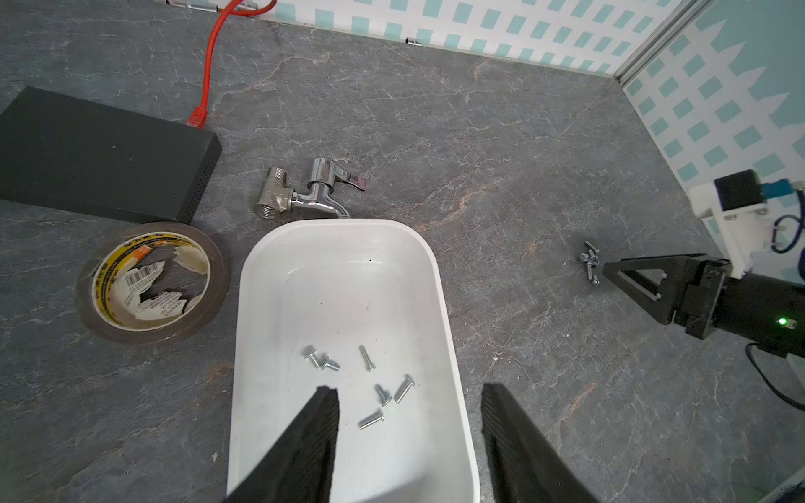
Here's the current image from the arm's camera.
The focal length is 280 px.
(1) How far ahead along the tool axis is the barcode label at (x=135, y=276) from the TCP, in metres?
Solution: 0.141
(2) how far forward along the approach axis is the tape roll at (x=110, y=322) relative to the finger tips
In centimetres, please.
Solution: 10.5
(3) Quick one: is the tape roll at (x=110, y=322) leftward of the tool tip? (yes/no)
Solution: yes
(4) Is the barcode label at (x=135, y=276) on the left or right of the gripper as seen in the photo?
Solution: left
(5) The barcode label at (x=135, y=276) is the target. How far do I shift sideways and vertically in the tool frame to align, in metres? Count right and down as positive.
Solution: -0.232, 0.044
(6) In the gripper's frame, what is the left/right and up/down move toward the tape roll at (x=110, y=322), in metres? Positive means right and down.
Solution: -0.228, 0.060
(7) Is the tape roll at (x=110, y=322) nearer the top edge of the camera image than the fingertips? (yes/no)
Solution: yes
